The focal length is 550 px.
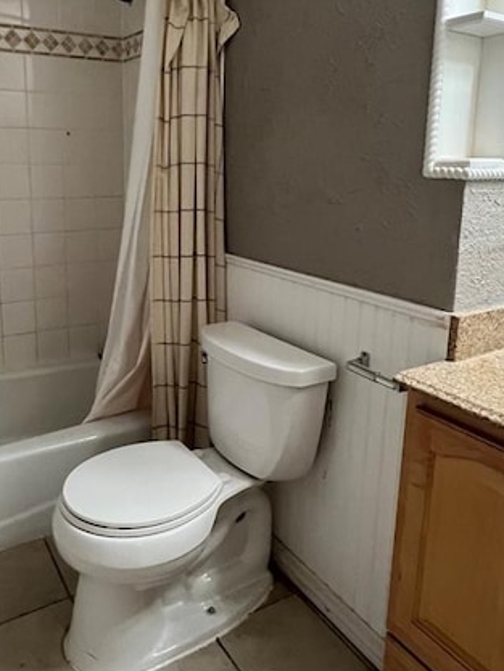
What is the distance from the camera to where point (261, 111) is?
153cm

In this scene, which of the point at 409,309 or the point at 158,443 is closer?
the point at 409,309

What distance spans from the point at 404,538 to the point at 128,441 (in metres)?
1.02

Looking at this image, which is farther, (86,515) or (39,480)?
(39,480)

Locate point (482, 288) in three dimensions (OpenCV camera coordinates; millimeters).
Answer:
(479, -114, 1244)

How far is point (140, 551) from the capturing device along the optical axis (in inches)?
50.3

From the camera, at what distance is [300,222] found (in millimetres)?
1497

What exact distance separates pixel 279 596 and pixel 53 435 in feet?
2.76

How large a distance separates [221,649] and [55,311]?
1.42 m

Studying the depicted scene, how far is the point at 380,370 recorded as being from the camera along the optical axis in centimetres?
137

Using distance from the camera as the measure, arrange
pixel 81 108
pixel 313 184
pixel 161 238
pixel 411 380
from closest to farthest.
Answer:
pixel 411 380
pixel 313 184
pixel 161 238
pixel 81 108

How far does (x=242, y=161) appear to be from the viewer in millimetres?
1645

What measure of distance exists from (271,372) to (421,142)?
63cm

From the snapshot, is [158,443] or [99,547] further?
[158,443]

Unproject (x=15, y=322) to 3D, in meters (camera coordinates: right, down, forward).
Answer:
(-1.01, -0.06, 2.22)

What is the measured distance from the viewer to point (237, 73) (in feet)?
5.19

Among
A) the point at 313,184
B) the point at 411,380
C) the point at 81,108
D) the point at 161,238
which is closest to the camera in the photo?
the point at 411,380

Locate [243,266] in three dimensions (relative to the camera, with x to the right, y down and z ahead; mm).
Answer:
(-34, -231, 1720)

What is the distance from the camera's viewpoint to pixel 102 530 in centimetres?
127

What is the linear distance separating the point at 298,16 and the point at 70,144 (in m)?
1.19

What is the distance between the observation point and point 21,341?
2.26m

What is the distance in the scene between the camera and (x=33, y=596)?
162cm

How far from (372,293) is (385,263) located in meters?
0.08
